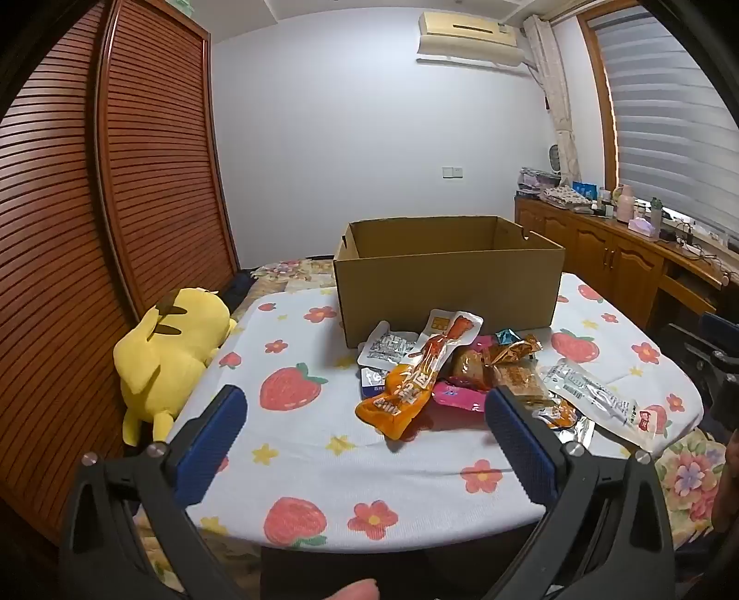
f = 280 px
<question>Who's closer to the camera, the flowered tablecloth at (x=314, y=453) or the yellow plush toy at (x=171, y=351)?</question>
<answer>the flowered tablecloth</answer>
<question>Quick one: the orange pouch at (x=406, y=393) or the spot at pixel (x=604, y=341), which is farther out from the camera?</question>
<answer>the spot at pixel (x=604, y=341)</answer>
<question>Please report the distance between the lens and the open cardboard box at (x=448, y=282).</question>
<answer>approximately 32.8cm</answer>
